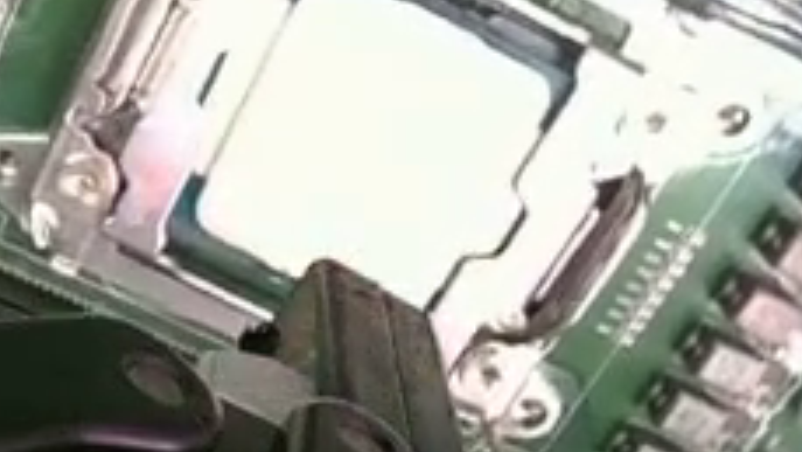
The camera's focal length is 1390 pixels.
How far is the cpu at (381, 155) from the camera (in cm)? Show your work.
Physical size ≈ 4.4 cm
Edges: (254, 88), (510, 225)
Size in pixels = sqrt((510 - 254)^2 + (225 - 88)^2) = 290 px
Distance = focal length * physical size / size in pixels = 1390 * 4.4 / 290 = 21.1 cm
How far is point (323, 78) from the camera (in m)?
0.20
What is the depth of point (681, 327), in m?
0.22
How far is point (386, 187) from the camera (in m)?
0.20
